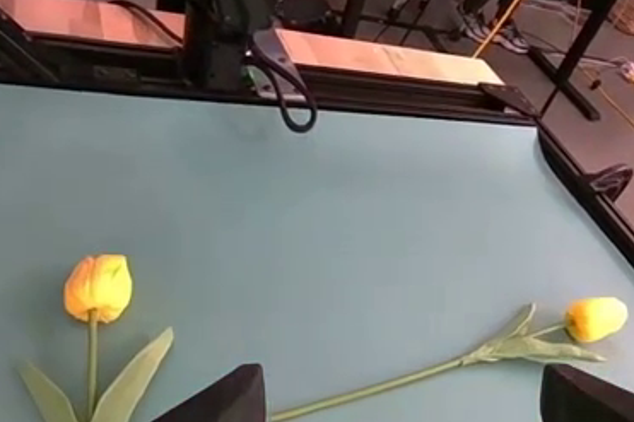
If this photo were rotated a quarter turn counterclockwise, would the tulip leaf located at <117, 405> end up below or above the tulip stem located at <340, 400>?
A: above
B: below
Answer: B
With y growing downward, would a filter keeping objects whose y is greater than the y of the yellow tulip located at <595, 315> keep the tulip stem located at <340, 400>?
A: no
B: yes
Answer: B
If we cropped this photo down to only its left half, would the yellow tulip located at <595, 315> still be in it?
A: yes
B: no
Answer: B
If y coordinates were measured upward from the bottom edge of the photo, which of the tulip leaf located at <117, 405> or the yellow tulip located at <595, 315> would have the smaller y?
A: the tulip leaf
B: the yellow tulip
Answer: A
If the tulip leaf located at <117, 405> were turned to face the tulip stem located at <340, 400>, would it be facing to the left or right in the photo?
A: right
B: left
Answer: A
